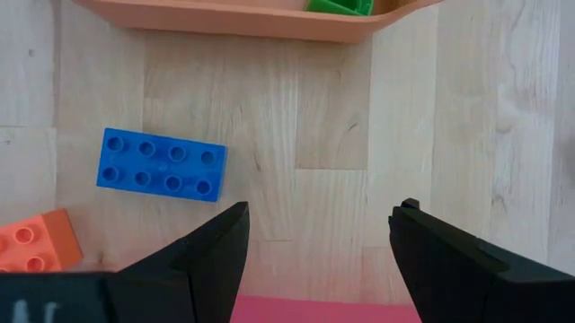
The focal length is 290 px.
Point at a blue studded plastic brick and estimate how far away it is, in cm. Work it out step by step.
Location: (153, 164)
Endpoints: (101, 156), (223, 174)
Apparent span = sqrt((223 - 101)^2 + (174 - 156)^2) = 123 px
Actual span: about 6.2 cm
Depth = focal length * actual span / apparent span = 290 * 6.2 / 123 = 14.6 cm
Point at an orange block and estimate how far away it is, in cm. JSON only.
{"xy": [39, 242], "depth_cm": 14.7}
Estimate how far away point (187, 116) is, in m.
0.174
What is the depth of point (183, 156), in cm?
15.2
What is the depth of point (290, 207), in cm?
18.3
